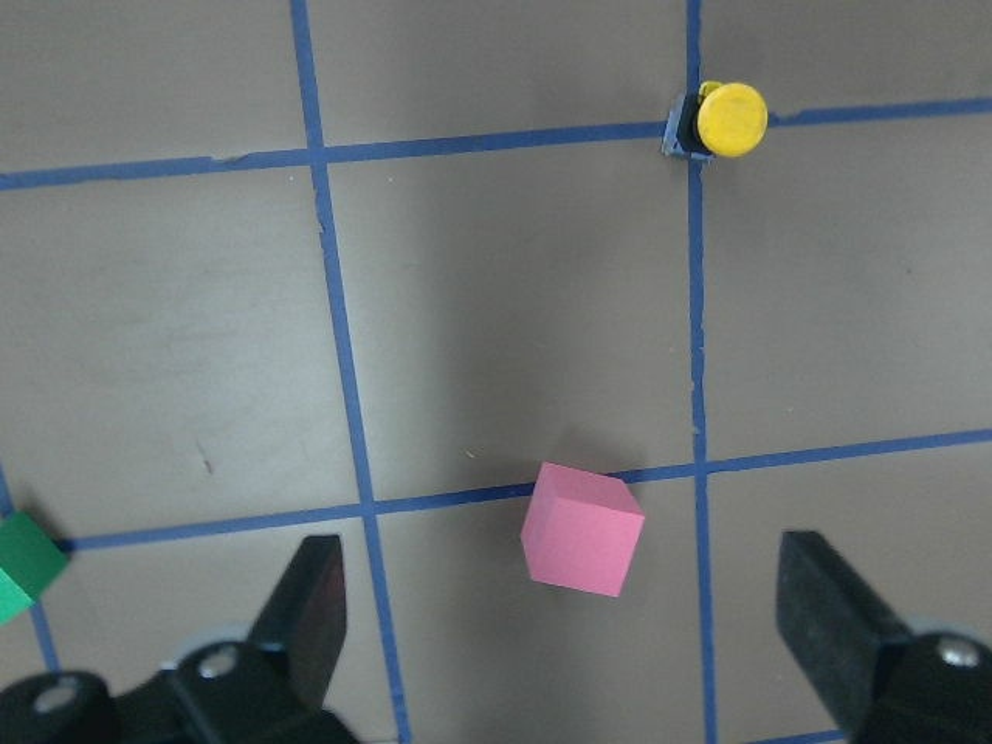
Operator: Is the pink cube more than 10 centimetres in width?
Robot: Nope.
Operator: If I'm looking through this camera, how far away is the pink cube? A rough figure will do. Don't use digits.
Robot: Forty-five centimetres.
